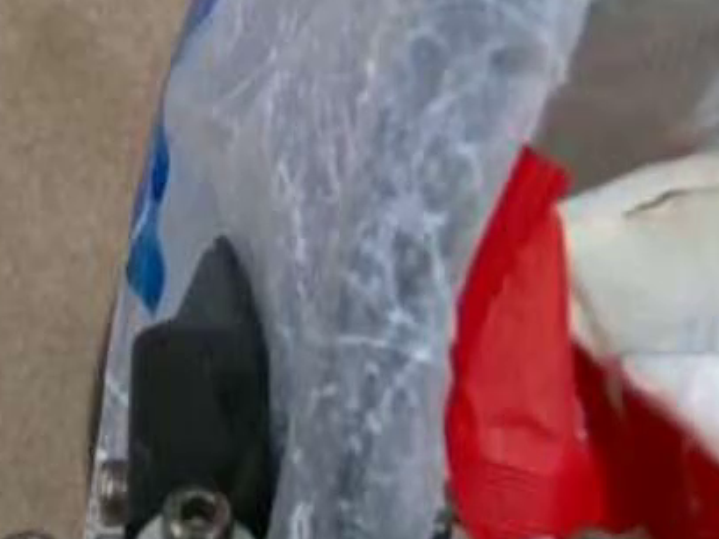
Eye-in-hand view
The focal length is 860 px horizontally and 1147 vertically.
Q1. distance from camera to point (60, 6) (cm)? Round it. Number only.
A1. 56

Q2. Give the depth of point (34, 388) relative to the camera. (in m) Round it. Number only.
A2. 0.46

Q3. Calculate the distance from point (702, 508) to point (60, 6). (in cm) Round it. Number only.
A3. 51

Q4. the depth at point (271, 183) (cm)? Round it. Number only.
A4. 11

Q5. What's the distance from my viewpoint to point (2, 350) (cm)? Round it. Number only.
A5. 47

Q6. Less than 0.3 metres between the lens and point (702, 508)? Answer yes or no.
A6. Yes.

